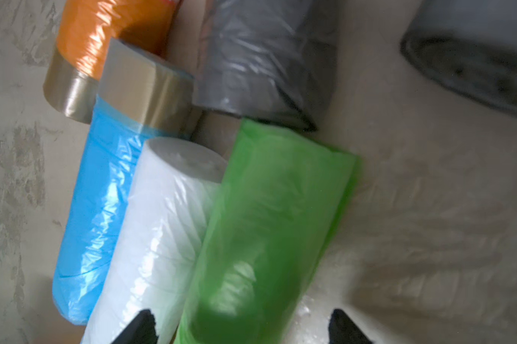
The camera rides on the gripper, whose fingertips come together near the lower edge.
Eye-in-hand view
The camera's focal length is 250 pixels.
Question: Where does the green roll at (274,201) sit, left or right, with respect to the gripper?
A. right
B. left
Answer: A. right

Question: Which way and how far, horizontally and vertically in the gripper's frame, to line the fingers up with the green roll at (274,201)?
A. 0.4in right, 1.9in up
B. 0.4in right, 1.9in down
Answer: A. 0.4in right, 1.9in up

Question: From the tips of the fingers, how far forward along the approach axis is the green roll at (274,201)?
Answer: 0.3in

